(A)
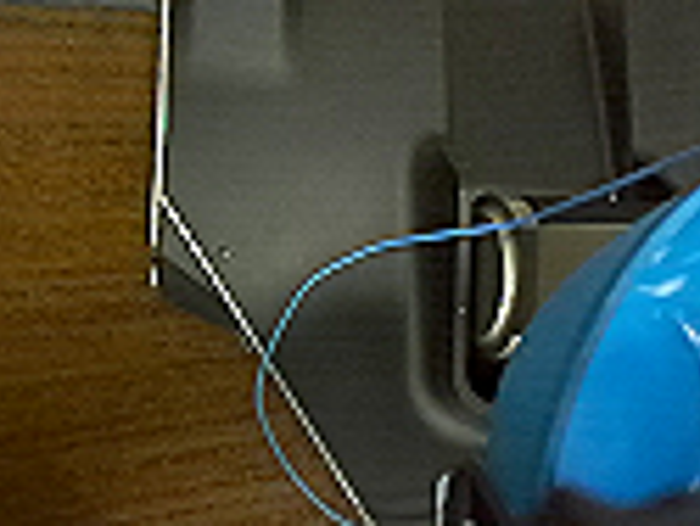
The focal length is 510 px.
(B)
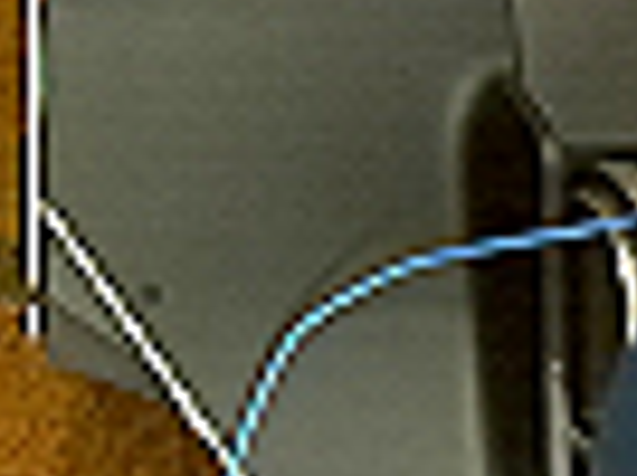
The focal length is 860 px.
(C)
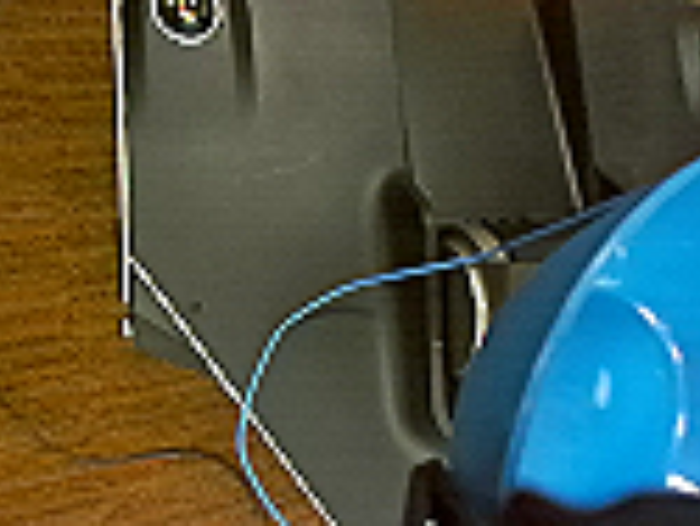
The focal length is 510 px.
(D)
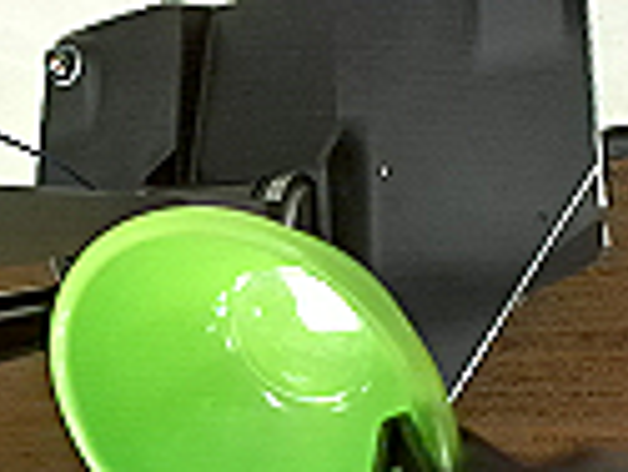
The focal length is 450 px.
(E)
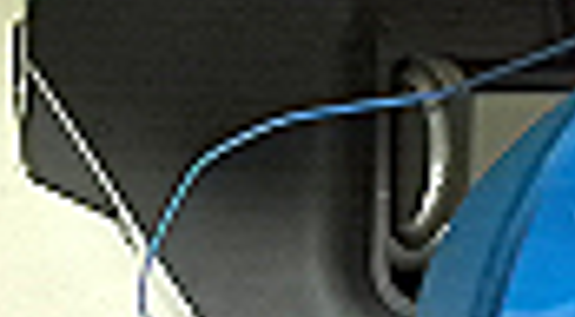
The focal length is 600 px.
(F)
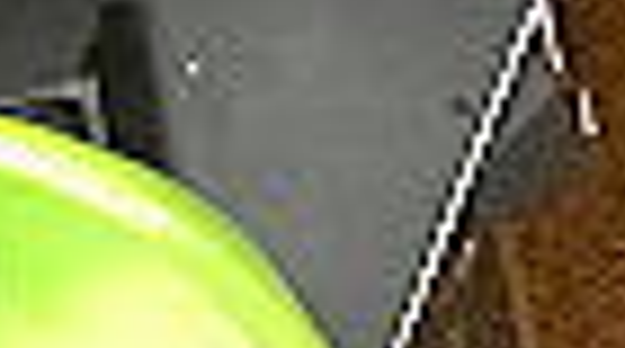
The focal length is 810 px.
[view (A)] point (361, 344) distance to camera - 38.5 cm
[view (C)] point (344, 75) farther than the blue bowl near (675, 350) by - 24.8 cm
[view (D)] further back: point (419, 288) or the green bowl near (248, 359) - Point (419, 288)
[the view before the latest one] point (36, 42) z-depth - 37.7 cm
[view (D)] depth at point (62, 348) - 14.8 cm
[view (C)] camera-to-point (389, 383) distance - 39.6 cm
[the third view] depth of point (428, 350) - 39.6 cm
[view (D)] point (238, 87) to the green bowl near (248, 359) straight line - 43.1 cm
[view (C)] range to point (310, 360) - 38.9 cm
